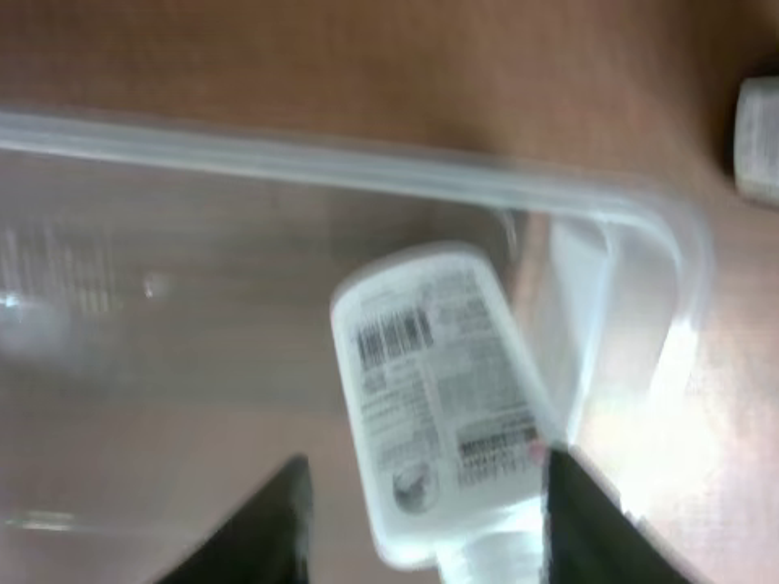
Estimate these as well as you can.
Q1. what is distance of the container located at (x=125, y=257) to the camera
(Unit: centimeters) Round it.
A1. 21 centimetres

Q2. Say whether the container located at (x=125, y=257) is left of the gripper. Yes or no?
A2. yes

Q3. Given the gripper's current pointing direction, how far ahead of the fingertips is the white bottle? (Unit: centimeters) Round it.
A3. 5 centimetres

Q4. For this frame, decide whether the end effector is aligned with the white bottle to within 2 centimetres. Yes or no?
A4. no

